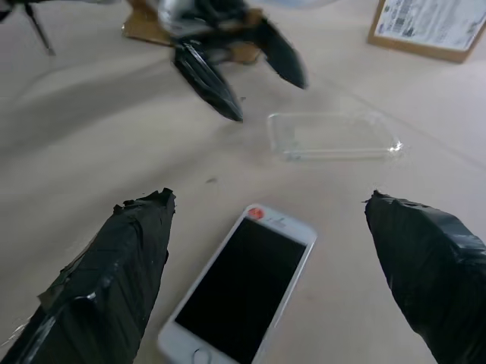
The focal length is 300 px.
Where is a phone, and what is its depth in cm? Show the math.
Position in the image: (230, 326)
Edge pixels: (200, 274), (282, 313)
Size in pixels = sqrt((282 - 200)^2 + (313 - 274)^2) = 91 px
Actual size: about 5.5 cm
Distance from the camera = focal length * actual size / size in pixels = 300 * 5.5 / 91 = 18.1 cm
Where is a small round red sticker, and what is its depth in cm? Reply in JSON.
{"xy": [255, 212], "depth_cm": 22.7}
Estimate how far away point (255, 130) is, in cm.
29.9
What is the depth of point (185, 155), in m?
0.27
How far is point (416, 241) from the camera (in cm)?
7.4
